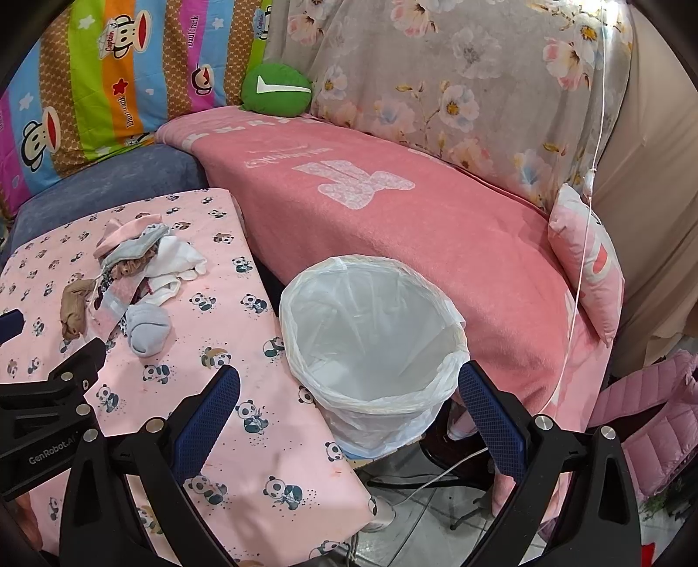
distance from the surface at (455, 431) to the surface at (501, 422) = 0.51 m.
the surface at (294, 354) depth = 0.27 m.
camera-nearest of the surface at (501, 422) and the surface at (212, 362) = The surface at (501, 422).
3D distance between the surface at (419, 175) and the surface at (282, 489) = 0.78 m.
distance the surface at (513, 179) to the surface at (212, 362) = 1.00 m.
